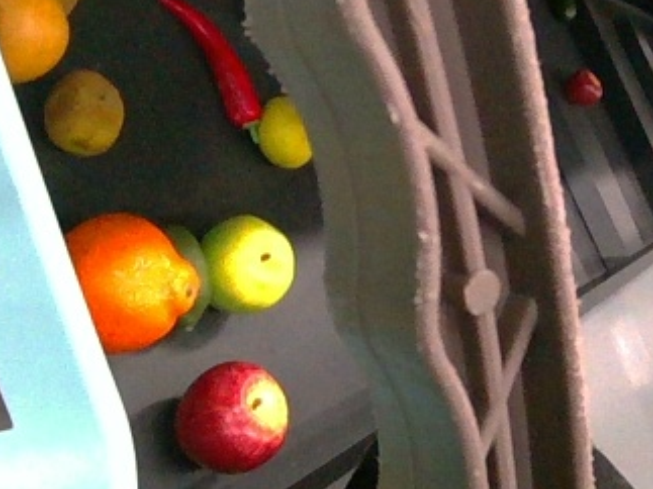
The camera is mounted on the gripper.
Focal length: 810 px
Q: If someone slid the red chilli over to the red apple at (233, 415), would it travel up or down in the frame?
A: down
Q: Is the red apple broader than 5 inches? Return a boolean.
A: false
